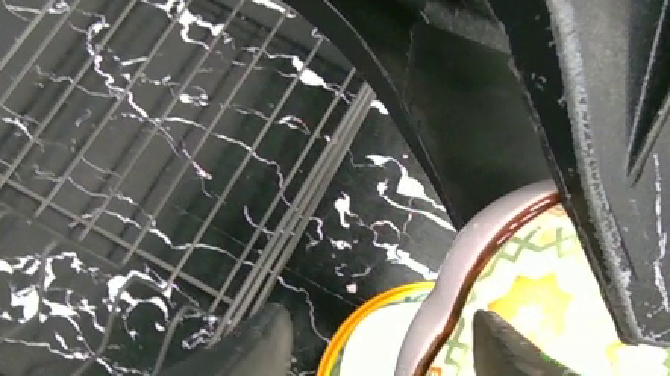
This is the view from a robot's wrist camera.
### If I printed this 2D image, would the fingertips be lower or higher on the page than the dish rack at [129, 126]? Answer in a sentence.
In the 2D image, the fingertips appear lower than the dish rack at [129, 126].

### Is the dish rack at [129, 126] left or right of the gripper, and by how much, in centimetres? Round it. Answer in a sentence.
The left-right offset of the dish rack at [129, 126] with respect to the end effector is 17cm to the left.

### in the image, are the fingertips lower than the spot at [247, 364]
No.

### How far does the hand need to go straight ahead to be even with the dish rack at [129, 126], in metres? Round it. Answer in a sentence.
Along the gripper's pointing direction, the dish rack at [129, 126] lies ahead of the fingertips by 0.23m.

